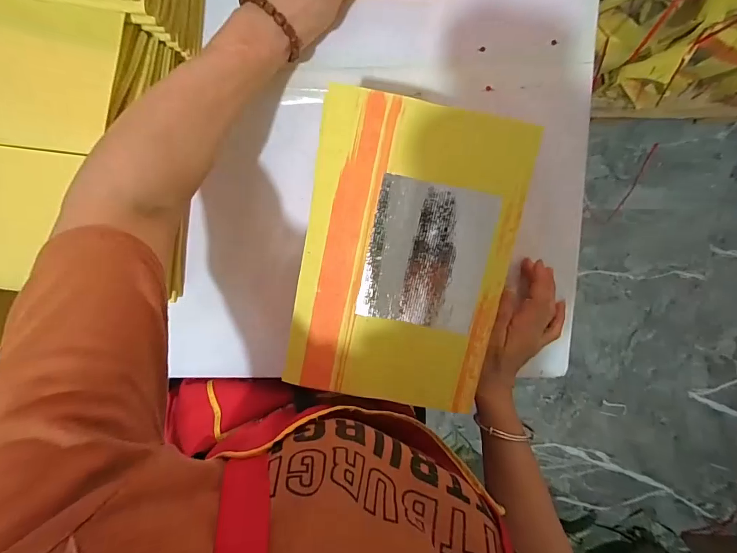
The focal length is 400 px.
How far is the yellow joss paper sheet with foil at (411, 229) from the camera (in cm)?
29.9
